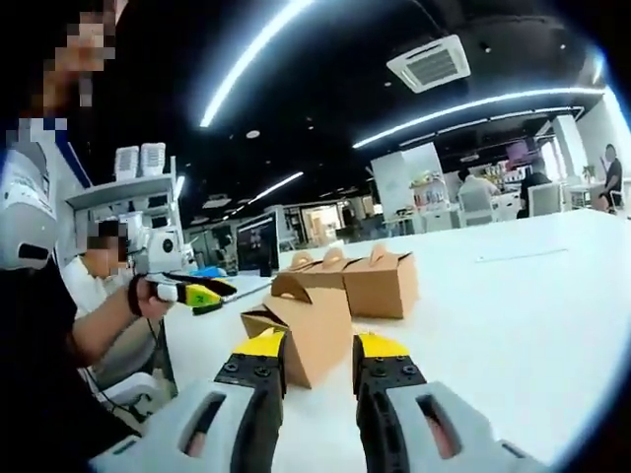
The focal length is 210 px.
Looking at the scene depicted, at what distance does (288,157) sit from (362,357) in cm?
459.0

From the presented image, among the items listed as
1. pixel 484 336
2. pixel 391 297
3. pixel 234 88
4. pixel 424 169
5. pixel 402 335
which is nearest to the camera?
pixel 484 336

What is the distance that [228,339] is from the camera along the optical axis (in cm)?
33.2

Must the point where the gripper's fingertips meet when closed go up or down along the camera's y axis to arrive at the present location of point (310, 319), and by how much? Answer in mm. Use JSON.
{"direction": "down", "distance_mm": 26}

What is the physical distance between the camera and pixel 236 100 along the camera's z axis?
6.782 ft

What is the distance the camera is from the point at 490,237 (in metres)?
0.549

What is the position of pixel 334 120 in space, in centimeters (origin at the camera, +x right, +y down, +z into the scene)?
(24.5, -198.3, 310.9)

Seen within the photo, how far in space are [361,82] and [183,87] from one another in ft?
7.149

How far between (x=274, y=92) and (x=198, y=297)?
2.735 meters

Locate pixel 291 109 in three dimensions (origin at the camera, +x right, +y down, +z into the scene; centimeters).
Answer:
(-42.0, -186.9, 259.7)

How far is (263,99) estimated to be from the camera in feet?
7.260

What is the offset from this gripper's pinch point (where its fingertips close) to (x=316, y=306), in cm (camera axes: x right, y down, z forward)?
(-1.5, 1.8, 8.6)

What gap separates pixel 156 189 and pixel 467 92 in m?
4.688

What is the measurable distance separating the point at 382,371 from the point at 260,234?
809mm

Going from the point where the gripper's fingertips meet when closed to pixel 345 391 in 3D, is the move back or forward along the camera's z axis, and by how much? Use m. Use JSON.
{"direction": "forward", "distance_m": 0.040}

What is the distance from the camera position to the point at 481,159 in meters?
4.057

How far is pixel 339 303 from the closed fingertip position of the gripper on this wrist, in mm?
115

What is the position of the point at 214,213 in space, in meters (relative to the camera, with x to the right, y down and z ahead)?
(-2.928, -0.684, 5.209)

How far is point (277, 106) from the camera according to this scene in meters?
2.456

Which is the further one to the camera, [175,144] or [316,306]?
[175,144]

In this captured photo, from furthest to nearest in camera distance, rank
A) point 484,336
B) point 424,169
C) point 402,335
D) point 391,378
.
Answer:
point 424,169
point 402,335
point 484,336
point 391,378

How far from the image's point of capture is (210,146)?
2.972m

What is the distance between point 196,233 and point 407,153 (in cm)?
573.8

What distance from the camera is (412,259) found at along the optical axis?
1.108ft

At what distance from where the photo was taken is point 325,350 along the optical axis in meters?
0.206

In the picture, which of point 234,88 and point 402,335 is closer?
point 402,335
